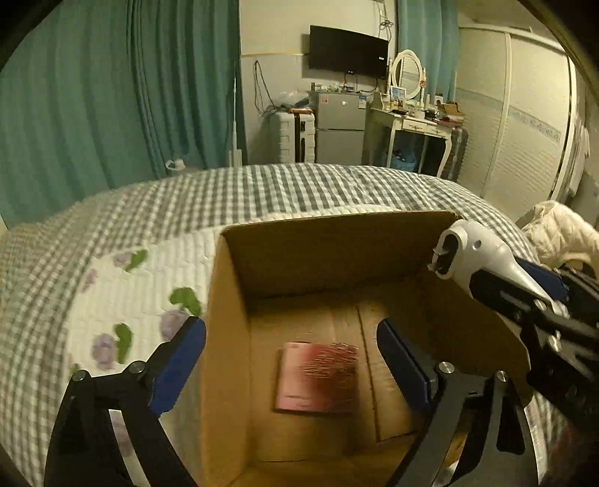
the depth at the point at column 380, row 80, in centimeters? 153.9 cm.
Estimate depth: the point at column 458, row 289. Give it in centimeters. 17.9 cm.
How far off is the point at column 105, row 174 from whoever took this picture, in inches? 40.5 in.
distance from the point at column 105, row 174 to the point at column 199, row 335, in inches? 61.1 in.
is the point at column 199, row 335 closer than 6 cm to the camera Nope.
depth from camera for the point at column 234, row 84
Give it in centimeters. 151.2 cm.
